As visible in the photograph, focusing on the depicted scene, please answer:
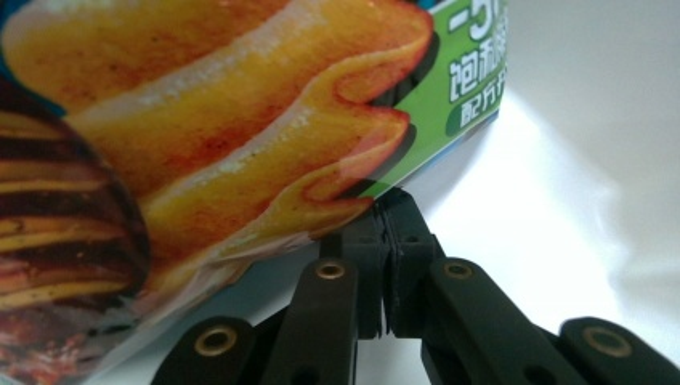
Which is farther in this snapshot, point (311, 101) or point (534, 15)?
point (534, 15)

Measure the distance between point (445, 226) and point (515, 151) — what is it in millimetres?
43

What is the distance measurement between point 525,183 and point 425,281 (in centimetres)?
8.1

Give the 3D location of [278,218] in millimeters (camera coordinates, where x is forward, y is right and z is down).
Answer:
(87, -15, 6)

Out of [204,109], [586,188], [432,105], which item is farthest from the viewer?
[586,188]

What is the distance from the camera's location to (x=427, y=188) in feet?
0.419

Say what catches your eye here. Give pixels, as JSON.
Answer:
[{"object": "chip bag", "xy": [241, 121]}]

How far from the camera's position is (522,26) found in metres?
0.119

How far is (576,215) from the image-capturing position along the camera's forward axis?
0.420ft

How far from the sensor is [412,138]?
0.314 feet

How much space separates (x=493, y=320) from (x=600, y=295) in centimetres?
9.1

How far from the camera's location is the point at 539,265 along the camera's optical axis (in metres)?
0.121

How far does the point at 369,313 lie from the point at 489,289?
0.029 m

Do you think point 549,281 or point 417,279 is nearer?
point 417,279

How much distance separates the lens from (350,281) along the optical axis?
68 millimetres

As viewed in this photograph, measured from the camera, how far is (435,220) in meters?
0.124

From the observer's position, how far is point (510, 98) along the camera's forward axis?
0.139m

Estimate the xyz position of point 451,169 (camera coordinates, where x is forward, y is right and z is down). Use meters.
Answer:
(0.131, 0.042, -0.009)
